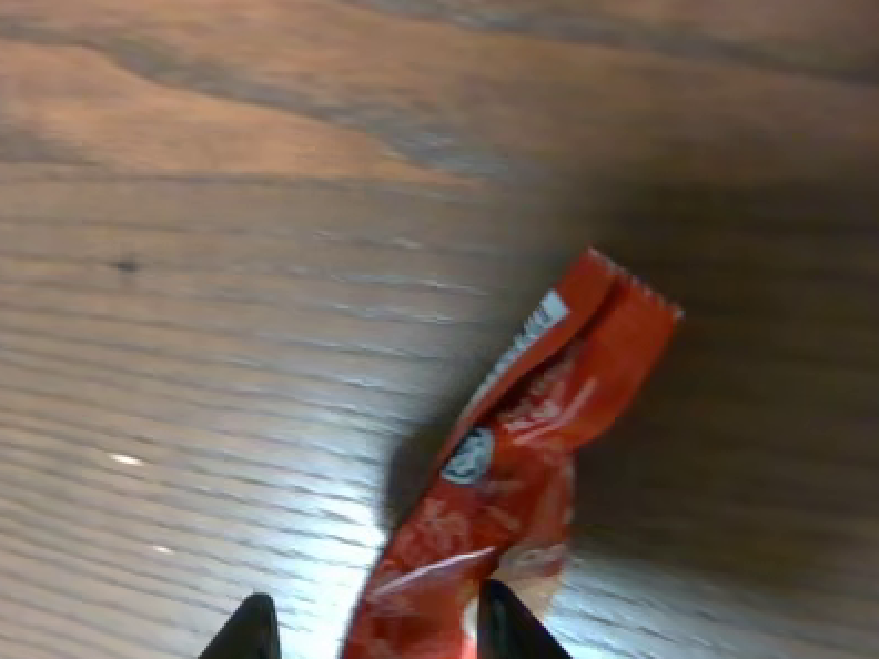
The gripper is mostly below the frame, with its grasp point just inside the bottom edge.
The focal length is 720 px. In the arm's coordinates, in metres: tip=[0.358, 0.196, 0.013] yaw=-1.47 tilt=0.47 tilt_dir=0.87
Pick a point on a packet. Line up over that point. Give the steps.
Packet: pixel (482, 531)
Where the gripper would land: (361, 648)
Gap right in the image ≈ 0.015 m
Gap up in the image ≈ 0.017 m
Image right, in the arm's axes = (cos(yaw), sin(yaw)) = (cos(-1.47), sin(-1.47)) = (0.101, -0.995)
Image up, in the arm's axes = (-sin(yaw), cos(yaw)) = (0.995, 0.101)
Move = gap right × image right + gap up × image up = 0.015 × (0.101, -0.995) + 0.017 × (0.995, 0.101) = (0.018, -0.013) m
New position = tip + move = (0.358, 0.196) + (0.018, -0.013) = (0.376, 0.183) m
Distance to move = √(0.018² + (-0.013)²) = 0.022 m
Lined up before the move (within 0.02 m)? 0.022 ≥ 0.02, so no
